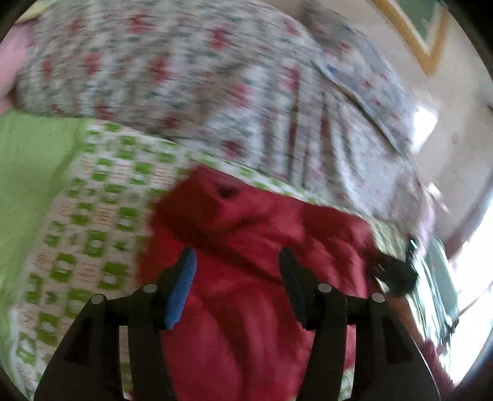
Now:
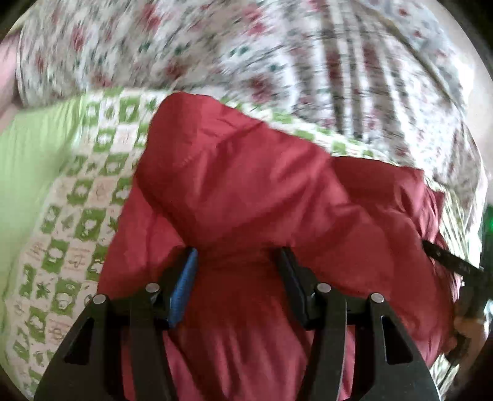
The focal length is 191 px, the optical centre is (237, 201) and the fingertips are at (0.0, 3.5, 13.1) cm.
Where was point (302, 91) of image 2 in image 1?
[263, 151]
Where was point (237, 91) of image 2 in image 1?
[214, 147]
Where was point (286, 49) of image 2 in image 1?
[258, 121]
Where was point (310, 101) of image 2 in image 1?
[268, 159]
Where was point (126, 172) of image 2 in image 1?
[124, 203]
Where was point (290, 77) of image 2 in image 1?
[256, 141]
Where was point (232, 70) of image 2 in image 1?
[215, 132]
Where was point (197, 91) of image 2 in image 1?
[185, 143]
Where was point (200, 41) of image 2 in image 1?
[196, 103]
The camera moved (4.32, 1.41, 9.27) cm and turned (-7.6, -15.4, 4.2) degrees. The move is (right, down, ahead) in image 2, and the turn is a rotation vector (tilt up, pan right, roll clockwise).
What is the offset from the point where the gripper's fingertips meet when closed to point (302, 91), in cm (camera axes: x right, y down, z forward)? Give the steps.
In image 1: (263, 151)
Lens distortion: too large to triangulate
Depth ≈ 25.1 cm
Right of the camera ≈ 10.2 cm
Down from the camera ≈ -17.4 cm
From the fingertips = (right, down, depth) - fingertips = (10.2, -17.4, 25.1) - (0.0, 3.5, 13.1) = (10.2, -20.9, 12.0) cm
Between the fingers? no
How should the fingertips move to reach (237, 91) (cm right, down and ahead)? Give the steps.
In image 1: (214, 147)
Lens distortion: too large to triangulate
Depth ≈ 25.5 cm
Right of the camera ≈ 0.0 cm
Down from the camera ≈ -16.8 cm
From the fingertips = (right, down, depth) - fingertips = (0.0, -16.8, 25.5) - (0.0, 3.5, 13.1) = (0.0, -20.3, 12.4) cm
Between the fingers? no
